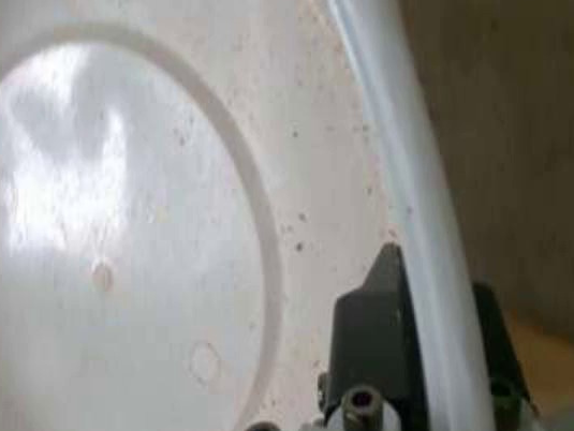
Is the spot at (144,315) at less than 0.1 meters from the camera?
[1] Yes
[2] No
[2] No
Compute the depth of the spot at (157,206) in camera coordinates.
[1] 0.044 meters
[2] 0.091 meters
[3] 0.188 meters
[3] 0.188 meters
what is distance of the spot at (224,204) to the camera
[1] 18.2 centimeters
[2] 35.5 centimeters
[1] 18.2 centimeters
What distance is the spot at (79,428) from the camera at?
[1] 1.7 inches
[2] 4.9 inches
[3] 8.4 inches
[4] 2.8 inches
[3] 8.4 inches
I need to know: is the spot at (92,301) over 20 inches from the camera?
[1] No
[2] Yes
[1] No
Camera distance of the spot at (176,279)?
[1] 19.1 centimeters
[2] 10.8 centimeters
[1] 19.1 centimeters
